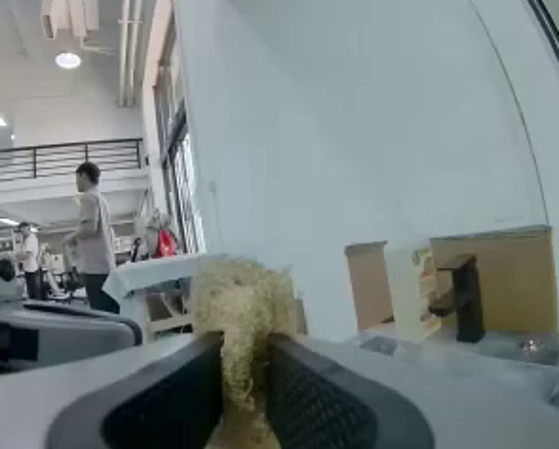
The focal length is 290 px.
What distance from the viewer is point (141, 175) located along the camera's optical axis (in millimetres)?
5516

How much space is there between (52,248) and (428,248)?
633.2cm

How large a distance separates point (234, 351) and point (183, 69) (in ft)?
9.537

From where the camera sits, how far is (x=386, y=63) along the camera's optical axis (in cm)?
72.0

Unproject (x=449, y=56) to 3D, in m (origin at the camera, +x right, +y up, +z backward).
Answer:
(0.414, 0.388, -0.567)

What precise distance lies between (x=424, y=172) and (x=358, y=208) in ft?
0.877

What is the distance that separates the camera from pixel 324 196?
3.474 ft

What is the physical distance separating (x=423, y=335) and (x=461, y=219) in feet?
0.922

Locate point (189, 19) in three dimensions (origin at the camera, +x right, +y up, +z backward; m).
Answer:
(-0.810, 1.885, -2.174)

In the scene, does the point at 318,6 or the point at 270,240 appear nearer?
the point at 318,6

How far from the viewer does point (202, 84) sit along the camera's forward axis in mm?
2070

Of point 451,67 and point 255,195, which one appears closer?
point 451,67

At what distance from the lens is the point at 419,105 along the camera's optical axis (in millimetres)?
672

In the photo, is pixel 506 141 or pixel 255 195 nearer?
pixel 506 141

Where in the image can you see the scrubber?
(236, 349)

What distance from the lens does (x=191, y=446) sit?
3.17 inches

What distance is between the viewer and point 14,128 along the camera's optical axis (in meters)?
4.178

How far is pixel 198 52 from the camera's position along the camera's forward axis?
6.703ft
